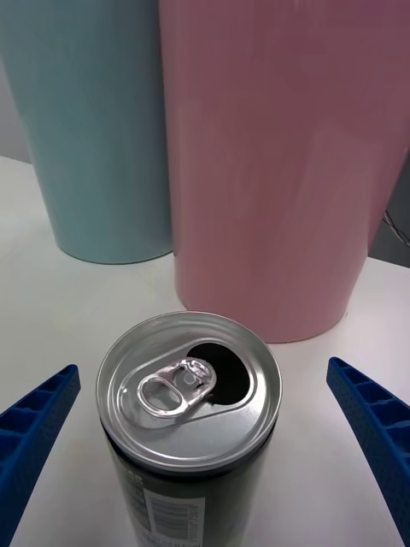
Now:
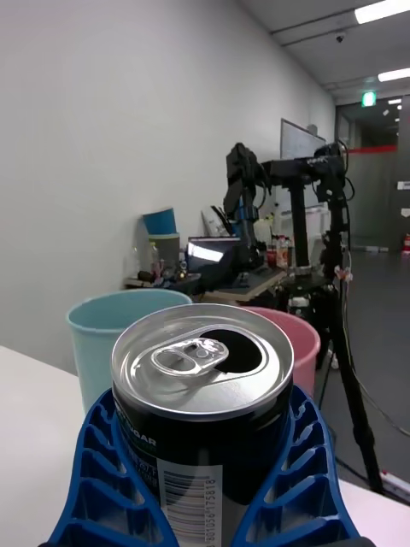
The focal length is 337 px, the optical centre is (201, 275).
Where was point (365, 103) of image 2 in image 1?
out of view
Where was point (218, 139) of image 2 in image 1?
out of view
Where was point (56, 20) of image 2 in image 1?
out of view
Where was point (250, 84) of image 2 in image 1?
out of view
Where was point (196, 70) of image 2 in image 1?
out of view
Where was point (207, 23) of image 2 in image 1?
out of view
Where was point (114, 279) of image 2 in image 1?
hidden
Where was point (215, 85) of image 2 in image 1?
out of view
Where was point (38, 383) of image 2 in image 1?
out of view
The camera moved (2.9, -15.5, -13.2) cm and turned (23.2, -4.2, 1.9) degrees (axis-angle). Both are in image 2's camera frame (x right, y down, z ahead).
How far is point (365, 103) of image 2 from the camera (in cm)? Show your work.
Match in image 1: out of view, so can't triangulate
Depth by eye ≈ 570.5 cm
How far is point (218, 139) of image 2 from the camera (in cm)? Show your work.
Match in image 1: out of view, so can't triangulate
Depth by eye ≈ 272.8 cm
